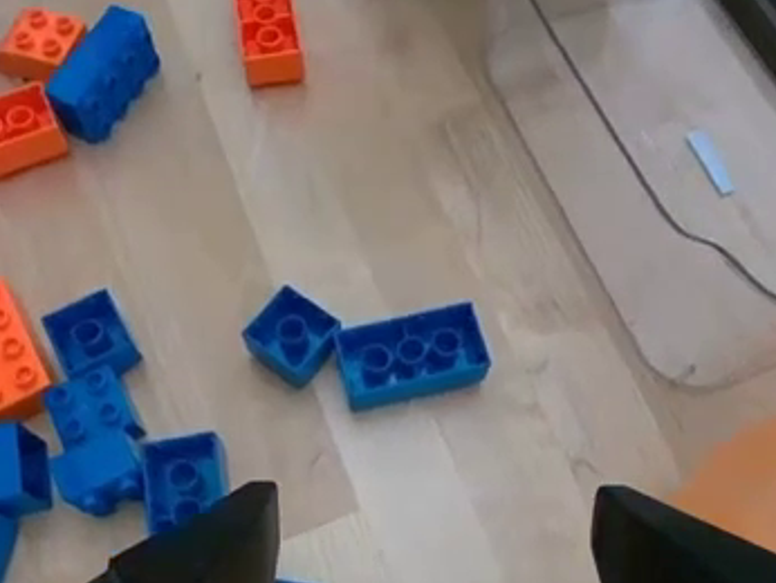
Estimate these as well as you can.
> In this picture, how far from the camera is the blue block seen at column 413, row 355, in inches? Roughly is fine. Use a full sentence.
The range from the camera to the blue block seen at column 413, row 355 is 13 inches.
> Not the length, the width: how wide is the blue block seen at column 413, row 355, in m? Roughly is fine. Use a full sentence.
The blue block seen at column 413, row 355 is approximately 0.04 metres in width.
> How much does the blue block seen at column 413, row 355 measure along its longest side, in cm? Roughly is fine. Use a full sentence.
The actual length of the blue block seen at column 413, row 355 is close to 7 centimetres.
